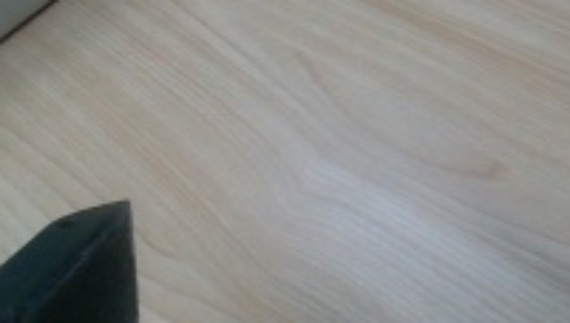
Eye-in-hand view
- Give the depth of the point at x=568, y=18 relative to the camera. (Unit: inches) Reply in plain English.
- It's roughly 9.7 inches from the lens.
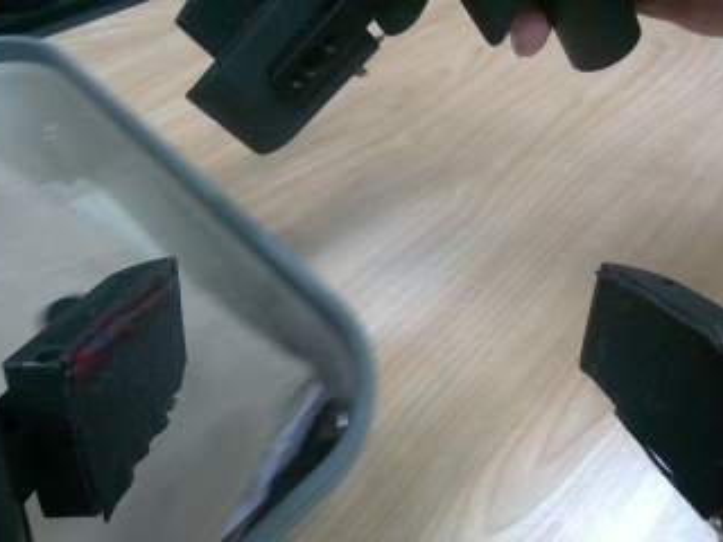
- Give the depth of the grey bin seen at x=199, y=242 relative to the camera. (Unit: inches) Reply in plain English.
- It's roughly 8.1 inches from the lens.
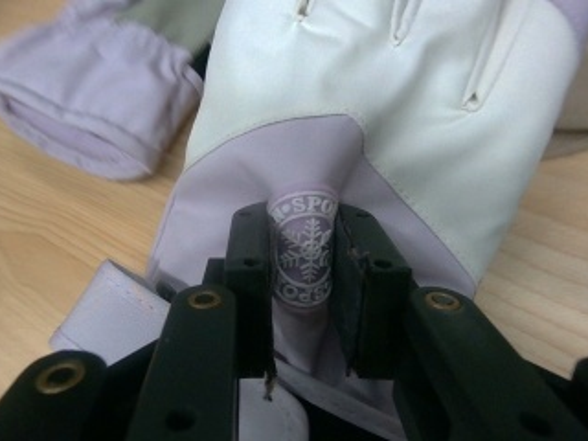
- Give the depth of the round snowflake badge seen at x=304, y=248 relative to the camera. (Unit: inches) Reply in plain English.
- It's roughly 3.7 inches from the lens.
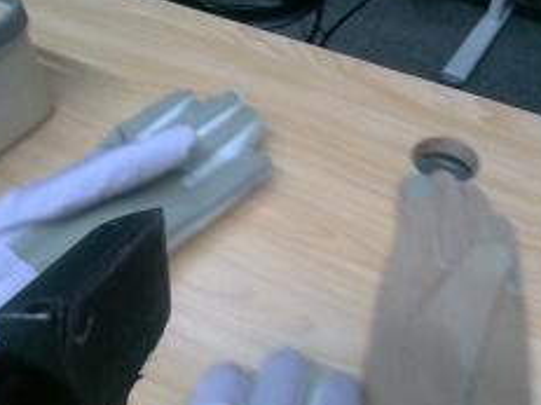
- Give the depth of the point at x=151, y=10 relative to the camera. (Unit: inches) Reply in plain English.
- It's roughly 20.6 inches from the lens.
